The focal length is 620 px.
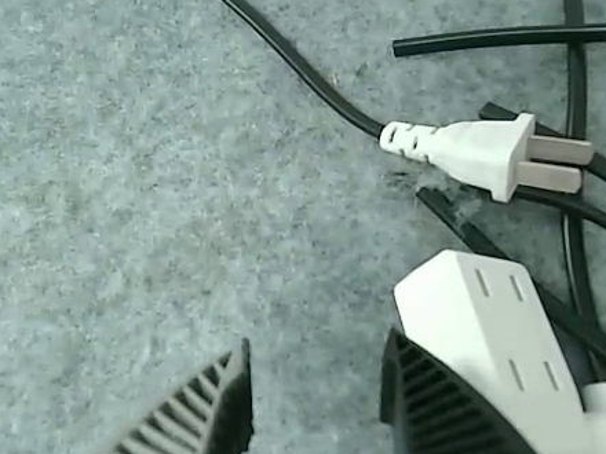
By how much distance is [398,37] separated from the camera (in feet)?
0.626

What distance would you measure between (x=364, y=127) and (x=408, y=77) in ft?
0.068

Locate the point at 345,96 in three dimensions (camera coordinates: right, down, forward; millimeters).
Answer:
(13, -39, 188)

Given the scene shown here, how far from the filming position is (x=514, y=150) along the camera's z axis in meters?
0.154

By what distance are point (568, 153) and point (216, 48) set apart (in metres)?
0.110

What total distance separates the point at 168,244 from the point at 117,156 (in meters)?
0.034

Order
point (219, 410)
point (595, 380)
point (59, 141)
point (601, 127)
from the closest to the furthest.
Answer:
point (219, 410)
point (595, 380)
point (601, 127)
point (59, 141)

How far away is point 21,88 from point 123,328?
8.9 cm

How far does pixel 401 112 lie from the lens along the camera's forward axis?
0.602 feet

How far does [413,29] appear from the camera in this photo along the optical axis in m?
0.191

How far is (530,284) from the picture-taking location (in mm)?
148

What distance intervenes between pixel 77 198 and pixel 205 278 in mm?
49

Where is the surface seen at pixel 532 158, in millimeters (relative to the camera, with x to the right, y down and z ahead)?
(59, -17, 159)

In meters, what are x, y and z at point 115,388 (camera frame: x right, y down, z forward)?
(-0.052, 0.045, 0.172)

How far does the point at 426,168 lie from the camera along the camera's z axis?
0.176m

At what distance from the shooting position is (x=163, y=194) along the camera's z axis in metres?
0.188

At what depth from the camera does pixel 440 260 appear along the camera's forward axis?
141 mm

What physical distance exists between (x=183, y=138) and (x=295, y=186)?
1.53 inches

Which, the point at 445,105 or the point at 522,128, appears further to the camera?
the point at 445,105

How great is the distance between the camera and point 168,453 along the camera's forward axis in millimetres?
93

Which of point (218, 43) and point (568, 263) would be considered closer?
point (568, 263)

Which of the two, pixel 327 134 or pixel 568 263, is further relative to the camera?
pixel 327 134

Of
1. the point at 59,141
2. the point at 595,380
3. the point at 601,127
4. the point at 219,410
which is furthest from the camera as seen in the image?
the point at 59,141
